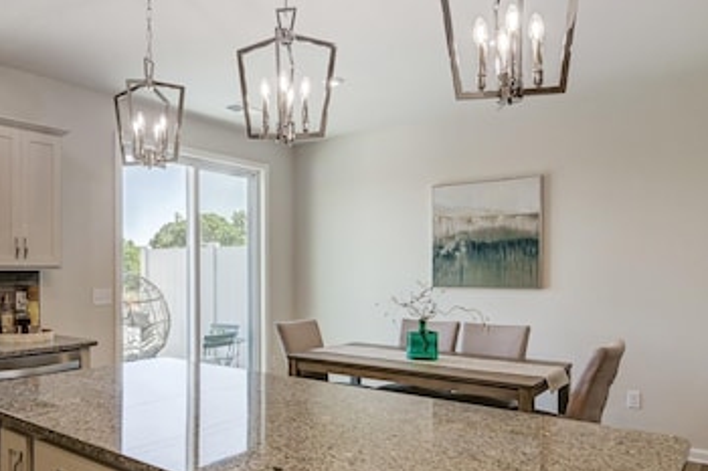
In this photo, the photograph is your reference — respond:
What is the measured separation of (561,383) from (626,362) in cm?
157

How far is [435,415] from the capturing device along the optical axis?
2059 millimetres

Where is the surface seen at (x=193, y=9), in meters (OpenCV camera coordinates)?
(-0.85, -1.18, 3.19)

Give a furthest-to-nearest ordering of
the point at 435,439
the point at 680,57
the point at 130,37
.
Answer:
the point at 680,57 > the point at 130,37 > the point at 435,439

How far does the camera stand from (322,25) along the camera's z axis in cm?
352

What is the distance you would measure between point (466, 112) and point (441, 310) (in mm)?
1740

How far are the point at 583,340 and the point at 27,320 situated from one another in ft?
13.4

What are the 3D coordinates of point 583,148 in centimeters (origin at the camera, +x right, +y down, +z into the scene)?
(172, -66, 516)

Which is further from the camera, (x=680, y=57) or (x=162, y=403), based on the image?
(x=680, y=57)

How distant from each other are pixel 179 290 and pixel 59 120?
5.87ft

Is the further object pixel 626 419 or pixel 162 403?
pixel 626 419

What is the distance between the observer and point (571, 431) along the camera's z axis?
1905 mm

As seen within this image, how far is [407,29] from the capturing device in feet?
12.0

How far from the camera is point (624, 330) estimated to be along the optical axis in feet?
16.3

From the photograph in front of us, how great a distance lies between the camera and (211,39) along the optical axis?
363 centimetres

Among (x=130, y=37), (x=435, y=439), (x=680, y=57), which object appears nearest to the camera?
(x=435, y=439)

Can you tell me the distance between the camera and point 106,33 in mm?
3421

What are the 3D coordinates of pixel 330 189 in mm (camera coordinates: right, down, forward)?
(-271, -470, 6433)

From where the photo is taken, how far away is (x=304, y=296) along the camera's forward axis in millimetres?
6562

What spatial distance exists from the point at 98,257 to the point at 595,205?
3.79 metres

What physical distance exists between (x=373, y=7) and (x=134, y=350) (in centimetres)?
314

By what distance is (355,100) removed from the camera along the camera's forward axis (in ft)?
16.8

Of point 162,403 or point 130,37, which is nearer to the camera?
point 162,403
